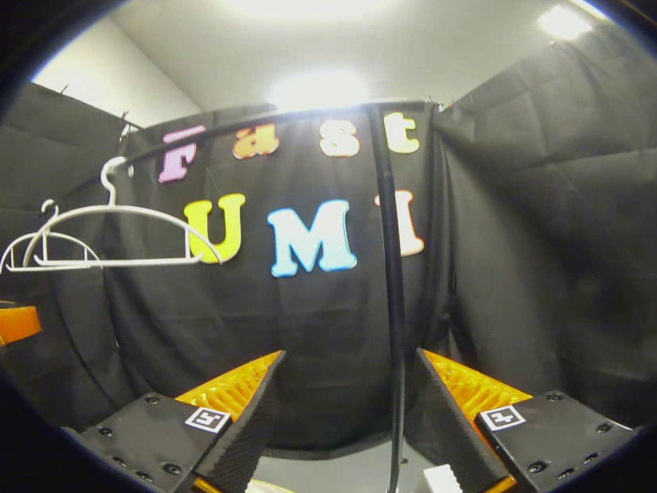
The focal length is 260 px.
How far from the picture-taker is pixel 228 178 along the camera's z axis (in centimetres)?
106.2

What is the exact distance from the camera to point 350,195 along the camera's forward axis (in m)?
1.024

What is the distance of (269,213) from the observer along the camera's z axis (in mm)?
1024

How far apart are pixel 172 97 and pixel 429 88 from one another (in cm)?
314.5

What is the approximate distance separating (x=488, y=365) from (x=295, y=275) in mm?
813

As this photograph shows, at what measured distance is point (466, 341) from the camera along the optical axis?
0.787 metres

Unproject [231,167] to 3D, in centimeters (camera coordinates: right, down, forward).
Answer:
(-45.9, -41.2, 107.3)

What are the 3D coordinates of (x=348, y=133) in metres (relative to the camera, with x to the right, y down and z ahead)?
(0.084, -0.608, 1.095)

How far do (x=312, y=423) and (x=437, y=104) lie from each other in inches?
74.88

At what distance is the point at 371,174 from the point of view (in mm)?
1037

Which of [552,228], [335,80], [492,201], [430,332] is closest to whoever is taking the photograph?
[552,228]

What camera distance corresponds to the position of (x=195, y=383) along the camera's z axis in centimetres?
86.8

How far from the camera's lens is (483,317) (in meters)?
0.717

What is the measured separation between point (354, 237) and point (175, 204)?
33.36 inches

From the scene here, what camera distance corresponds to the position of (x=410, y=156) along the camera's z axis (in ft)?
3.401

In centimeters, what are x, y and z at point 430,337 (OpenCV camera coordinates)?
(42.0, 43.6, 94.2)

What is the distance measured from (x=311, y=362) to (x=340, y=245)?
53.3cm

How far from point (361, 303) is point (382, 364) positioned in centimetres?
30.6

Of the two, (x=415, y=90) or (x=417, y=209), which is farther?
(x=415, y=90)

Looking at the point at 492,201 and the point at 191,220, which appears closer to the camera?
the point at 492,201

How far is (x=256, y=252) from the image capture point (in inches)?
39.07

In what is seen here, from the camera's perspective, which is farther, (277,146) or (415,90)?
(415,90)

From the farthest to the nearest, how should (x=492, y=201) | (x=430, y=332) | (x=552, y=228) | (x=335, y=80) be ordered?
(x=335, y=80), (x=430, y=332), (x=492, y=201), (x=552, y=228)
